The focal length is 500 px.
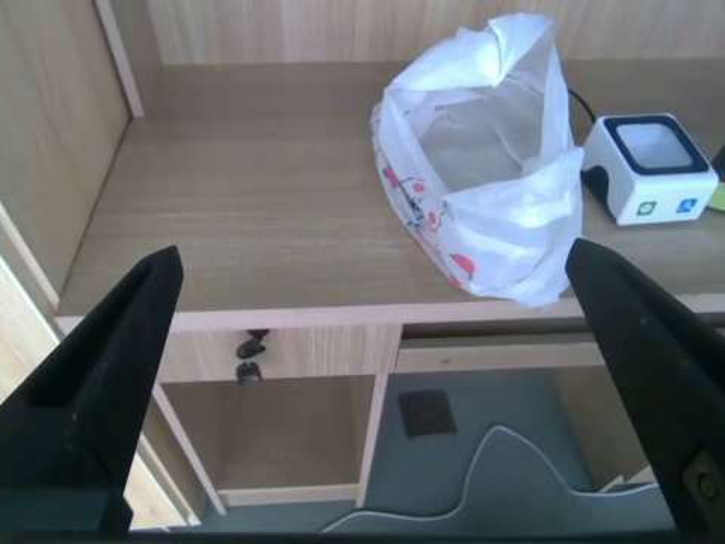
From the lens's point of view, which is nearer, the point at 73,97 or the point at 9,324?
the point at 9,324

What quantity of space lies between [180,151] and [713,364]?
1.834 ft

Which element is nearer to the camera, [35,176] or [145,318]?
[145,318]

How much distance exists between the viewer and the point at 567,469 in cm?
103.7

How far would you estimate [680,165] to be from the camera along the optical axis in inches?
20.18

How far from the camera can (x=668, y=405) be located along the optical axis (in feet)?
0.300

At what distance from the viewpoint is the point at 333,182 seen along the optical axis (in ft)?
1.772

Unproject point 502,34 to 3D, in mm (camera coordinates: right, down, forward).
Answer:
(146, -249, 535)

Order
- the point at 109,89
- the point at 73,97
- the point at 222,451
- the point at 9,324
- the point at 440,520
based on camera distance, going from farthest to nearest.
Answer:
the point at 440,520
the point at 222,451
the point at 109,89
the point at 73,97
the point at 9,324

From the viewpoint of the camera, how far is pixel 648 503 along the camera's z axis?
1014 mm

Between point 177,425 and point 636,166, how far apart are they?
0.603 m

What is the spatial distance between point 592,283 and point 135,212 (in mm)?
471

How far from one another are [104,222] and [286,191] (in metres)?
0.186

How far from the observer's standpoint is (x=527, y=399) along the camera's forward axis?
1.124m

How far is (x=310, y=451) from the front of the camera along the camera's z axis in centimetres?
89.0

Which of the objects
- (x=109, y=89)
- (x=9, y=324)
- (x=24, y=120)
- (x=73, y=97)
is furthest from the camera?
(x=109, y=89)

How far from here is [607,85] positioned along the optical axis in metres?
0.717

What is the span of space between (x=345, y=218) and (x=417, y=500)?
0.694 meters

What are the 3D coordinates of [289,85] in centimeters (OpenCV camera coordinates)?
(-9.8, -24.7, 65.9)

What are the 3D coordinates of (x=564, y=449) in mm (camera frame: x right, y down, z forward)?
(422, 376, 1062)

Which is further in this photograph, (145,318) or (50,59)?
(50,59)

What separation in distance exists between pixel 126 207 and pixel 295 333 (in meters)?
0.219

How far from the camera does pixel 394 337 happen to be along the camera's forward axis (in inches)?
19.57
